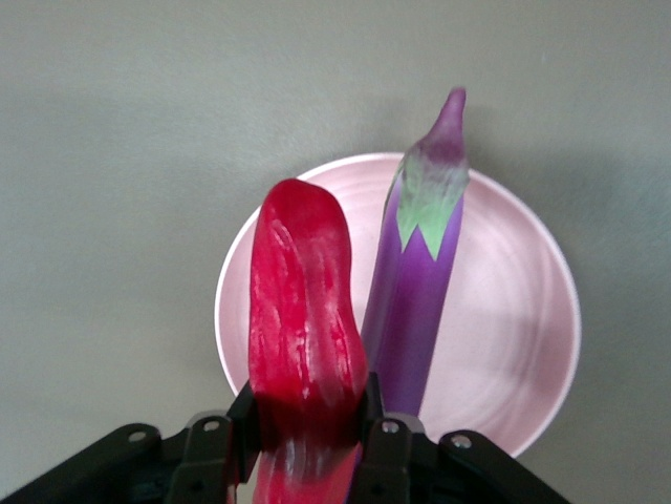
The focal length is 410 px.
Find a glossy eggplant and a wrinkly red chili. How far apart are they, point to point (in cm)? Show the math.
Glossy eggplant: pixel (414, 305), depth ≈ 16.5 cm
Wrinkly red chili: pixel (301, 335), depth ≈ 12.1 cm
Offset in the image plane ≈ 4.2 cm
Depth offset = 16.5 - 12.1 = 4.4 cm
Total distance = sqrt(offset in the image plane^2 + depth offset^2) = sqrt(4.2^2 + 4.4^2) = 6.1 cm
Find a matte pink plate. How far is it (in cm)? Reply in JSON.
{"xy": [514, 316], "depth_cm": 22.5}
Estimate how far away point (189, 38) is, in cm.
23.1
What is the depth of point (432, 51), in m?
0.21
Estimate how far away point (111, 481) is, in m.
0.10
